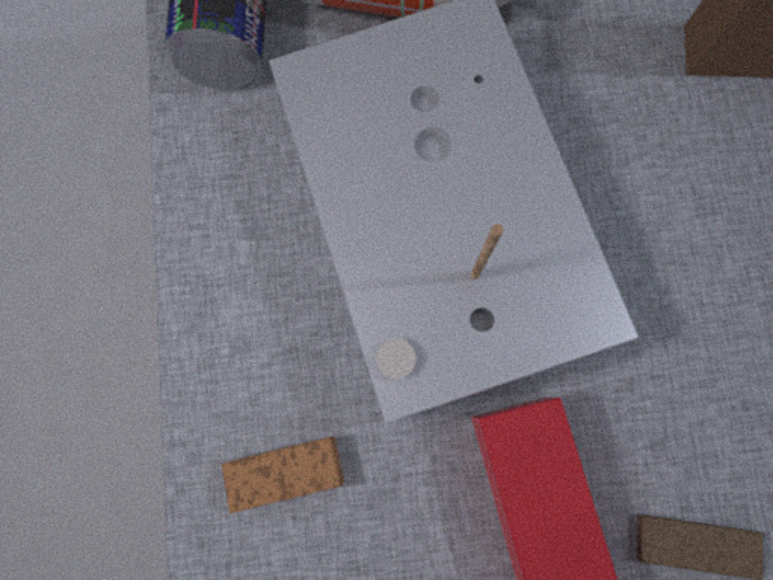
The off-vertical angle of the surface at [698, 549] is 90 degrees.
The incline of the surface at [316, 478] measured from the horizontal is 0 degrees.
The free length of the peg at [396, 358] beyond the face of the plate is 0.6 centimetres.
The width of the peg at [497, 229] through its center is 0.4 centimetres.
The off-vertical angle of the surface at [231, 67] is 0 degrees.
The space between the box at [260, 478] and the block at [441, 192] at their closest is 3.1 centimetres.
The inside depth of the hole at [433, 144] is 0.7 centimetres.
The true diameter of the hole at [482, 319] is 1.1 centimetres.
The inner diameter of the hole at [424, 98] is 1.4 centimetres.
